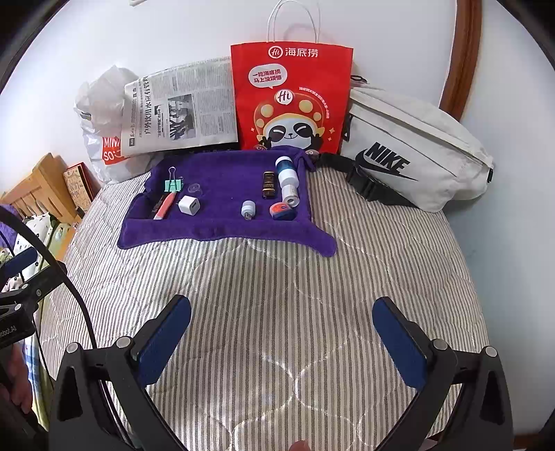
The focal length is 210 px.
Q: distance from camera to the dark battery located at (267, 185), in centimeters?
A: 40.1 cm
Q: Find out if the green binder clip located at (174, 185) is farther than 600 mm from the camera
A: no
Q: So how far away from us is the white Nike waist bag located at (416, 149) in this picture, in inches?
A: 12.5 in
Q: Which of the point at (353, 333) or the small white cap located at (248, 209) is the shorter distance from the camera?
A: the point at (353, 333)
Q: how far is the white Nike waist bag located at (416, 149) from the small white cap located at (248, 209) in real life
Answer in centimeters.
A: 32.6 cm
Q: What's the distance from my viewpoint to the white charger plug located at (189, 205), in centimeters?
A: 35.1 cm
